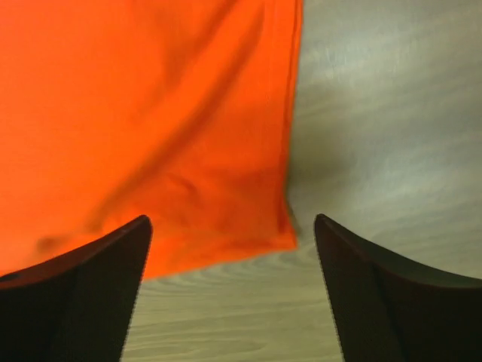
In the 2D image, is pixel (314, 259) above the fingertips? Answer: No.
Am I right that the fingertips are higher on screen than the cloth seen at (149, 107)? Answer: No.
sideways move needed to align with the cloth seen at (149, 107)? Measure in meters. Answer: Should be 0.060m left.
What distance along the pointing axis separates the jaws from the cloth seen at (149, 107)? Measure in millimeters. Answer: I'd say 97mm.
